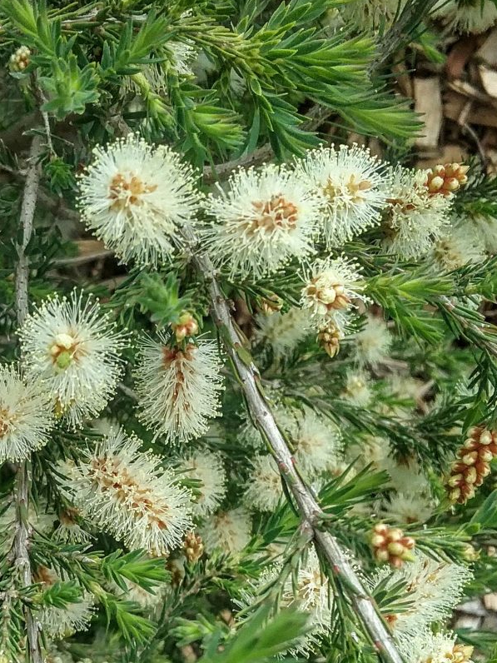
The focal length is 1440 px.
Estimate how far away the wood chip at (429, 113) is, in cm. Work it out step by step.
Edge pixels: (427, 77), (429, 149)
Physical size ≈ 2.3 cm
Size in pixels = √((429 - 427)² + (149 - 77)²) = 72 px
Distance from the camera = focal length · physical size / size in pixels = 1440 · 2.3 / 72 = 46.0 cm
